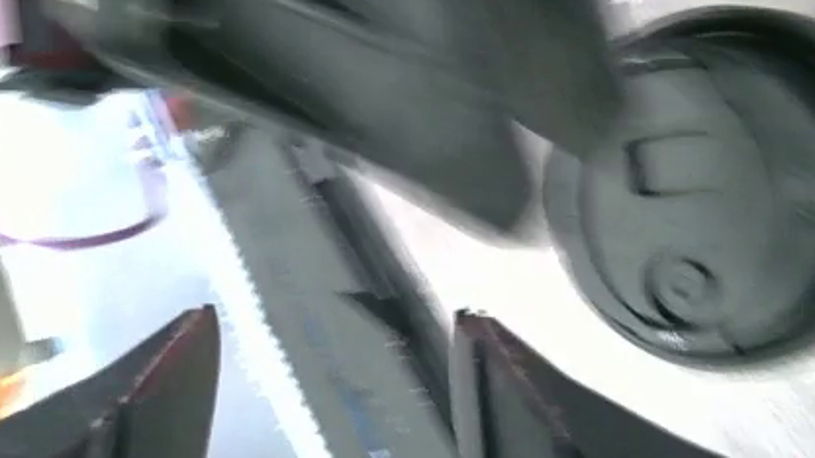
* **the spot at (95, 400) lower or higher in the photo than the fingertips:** lower
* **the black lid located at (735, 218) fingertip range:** 92 millimeters
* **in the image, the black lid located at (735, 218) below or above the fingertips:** above
